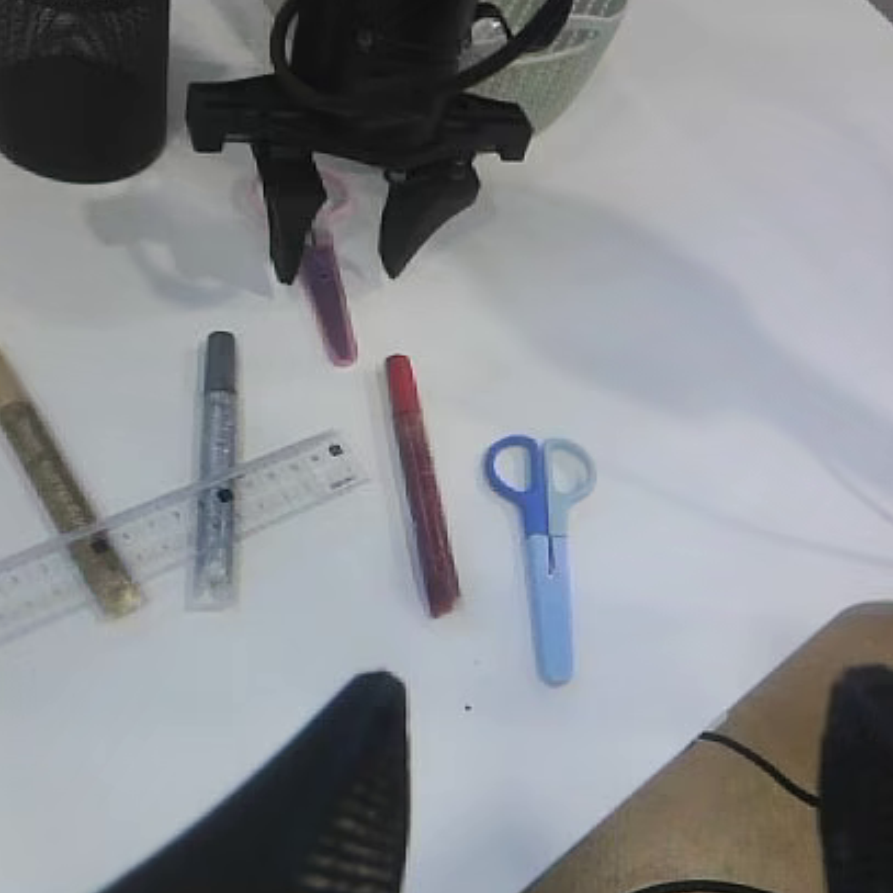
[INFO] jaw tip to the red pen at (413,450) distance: 37 cm.
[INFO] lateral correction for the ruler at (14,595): Left.
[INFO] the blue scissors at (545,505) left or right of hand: Left.
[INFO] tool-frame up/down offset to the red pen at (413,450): Down: 9 cm.
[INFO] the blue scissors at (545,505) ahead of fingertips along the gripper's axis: 35 cm.
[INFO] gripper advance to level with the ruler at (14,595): 25 cm.
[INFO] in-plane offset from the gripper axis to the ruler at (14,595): Left: 22 cm, then down: 11 cm.
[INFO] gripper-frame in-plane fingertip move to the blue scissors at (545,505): Left: 3 cm, then down: 12 cm.
